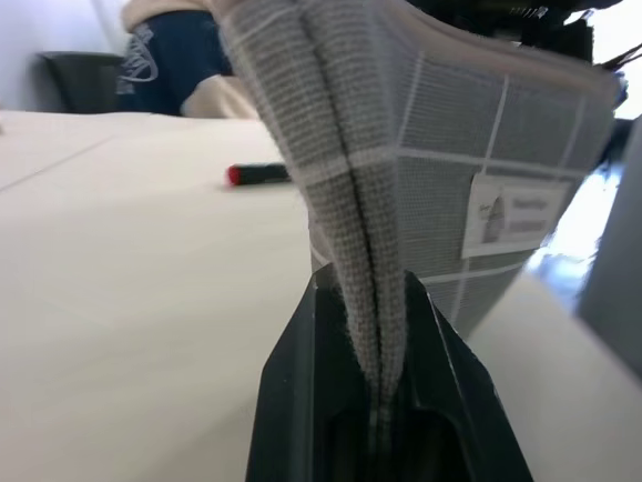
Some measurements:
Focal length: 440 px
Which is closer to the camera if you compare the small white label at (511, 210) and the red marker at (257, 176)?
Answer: the small white label
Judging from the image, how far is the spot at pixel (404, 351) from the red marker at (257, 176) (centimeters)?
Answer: approximately 35.5 centimeters
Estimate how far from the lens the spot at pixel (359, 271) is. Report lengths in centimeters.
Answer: approximately 6.2 centimeters
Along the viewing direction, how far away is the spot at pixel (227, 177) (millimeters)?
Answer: approximately 397 millimeters
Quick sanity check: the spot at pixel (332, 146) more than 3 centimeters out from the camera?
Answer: yes
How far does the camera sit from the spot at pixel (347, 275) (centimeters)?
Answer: approximately 6.3 centimeters
